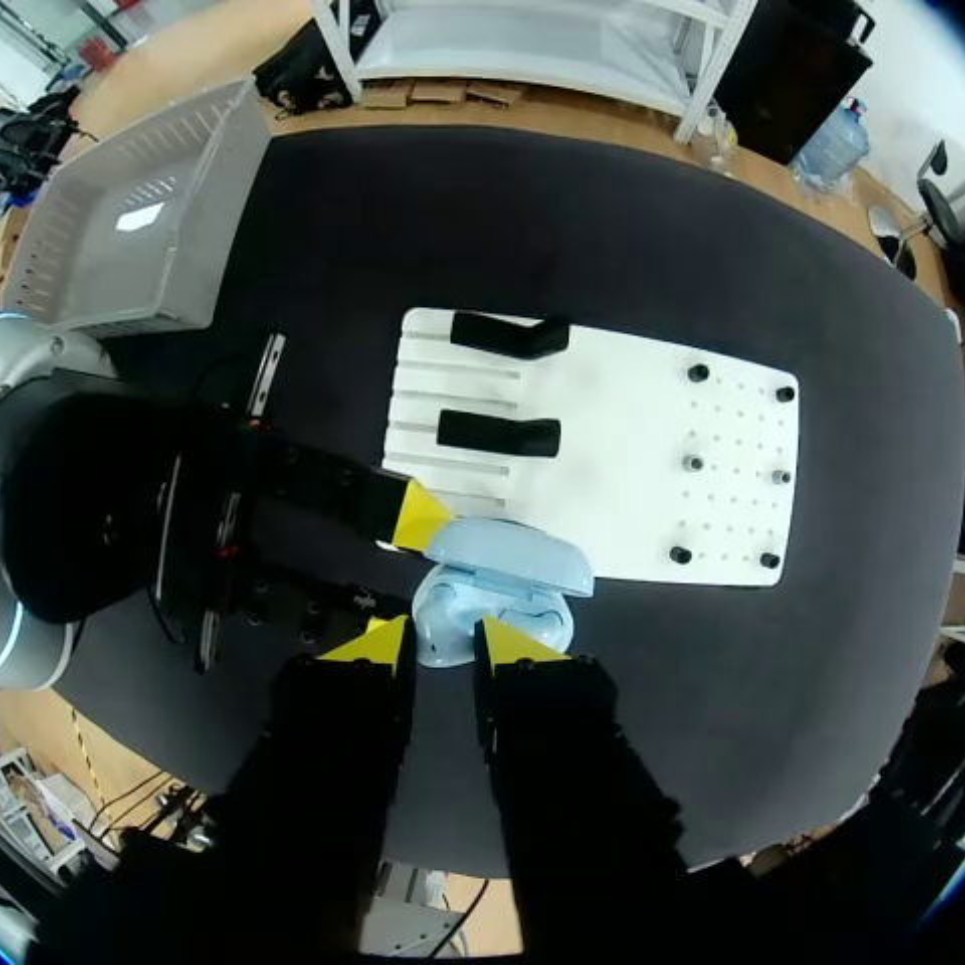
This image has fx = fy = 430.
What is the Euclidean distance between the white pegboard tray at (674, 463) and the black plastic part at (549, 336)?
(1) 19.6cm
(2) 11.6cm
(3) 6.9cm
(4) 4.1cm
(2)
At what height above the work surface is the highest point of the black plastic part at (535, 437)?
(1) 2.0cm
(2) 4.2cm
(2)
